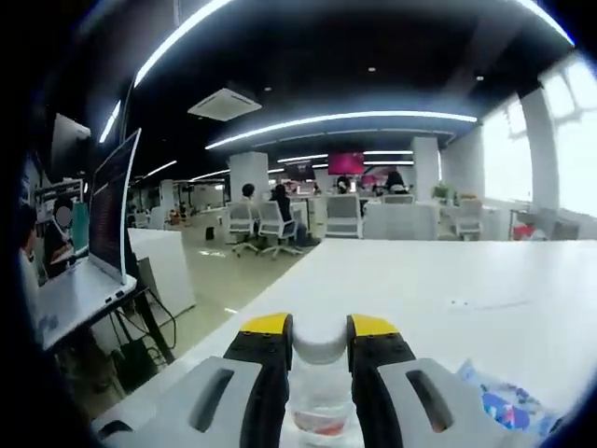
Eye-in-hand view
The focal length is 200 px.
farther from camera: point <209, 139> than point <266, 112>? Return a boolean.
True
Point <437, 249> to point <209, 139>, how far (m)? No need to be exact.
5.2 m
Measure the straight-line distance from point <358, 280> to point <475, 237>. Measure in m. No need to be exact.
3.0 m
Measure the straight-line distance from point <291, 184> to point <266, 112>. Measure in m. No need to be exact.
1.6 m
